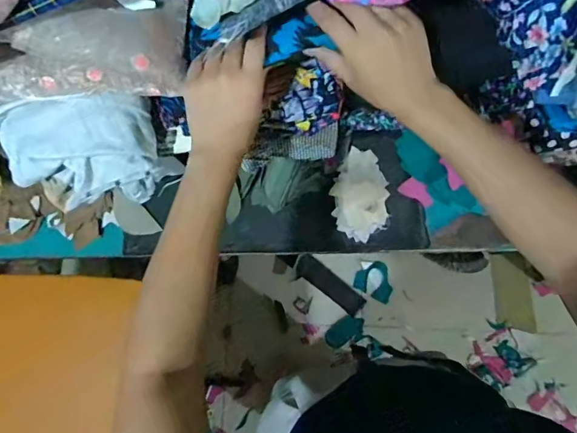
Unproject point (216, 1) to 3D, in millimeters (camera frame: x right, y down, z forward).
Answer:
(-56, -165, 339)

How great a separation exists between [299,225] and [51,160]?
16.90 inches

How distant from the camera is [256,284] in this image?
1.419m

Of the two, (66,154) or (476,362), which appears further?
(476,362)

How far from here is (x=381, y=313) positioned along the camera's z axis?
4.549 ft

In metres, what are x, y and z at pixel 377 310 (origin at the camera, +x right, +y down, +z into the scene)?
(0.281, 0.296, 1.387)

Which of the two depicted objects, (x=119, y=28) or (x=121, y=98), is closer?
(x=119, y=28)

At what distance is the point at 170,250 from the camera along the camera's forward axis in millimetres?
364

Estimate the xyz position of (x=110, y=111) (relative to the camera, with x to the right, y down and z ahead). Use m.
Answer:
(-0.202, -0.120, 0.502)

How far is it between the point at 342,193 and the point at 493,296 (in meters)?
0.832

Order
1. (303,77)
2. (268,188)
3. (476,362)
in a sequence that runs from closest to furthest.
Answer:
(303,77), (268,188), (476,362)

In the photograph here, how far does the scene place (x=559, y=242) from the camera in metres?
0.363

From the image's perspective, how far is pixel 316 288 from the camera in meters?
1.395

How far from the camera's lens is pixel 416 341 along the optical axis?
1364 millimetres

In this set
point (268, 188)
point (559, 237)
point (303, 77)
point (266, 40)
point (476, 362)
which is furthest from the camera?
point (476, 362)

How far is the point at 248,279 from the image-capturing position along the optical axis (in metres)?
1.422

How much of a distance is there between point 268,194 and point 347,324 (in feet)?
2.401

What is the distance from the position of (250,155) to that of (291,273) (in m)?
0.894

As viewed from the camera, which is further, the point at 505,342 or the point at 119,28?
the point at 505,342

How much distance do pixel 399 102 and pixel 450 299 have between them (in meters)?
1.147

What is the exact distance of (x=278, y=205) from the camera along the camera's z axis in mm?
787

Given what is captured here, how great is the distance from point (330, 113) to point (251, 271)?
1.005 meters

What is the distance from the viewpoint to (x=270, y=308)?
4.597 ft
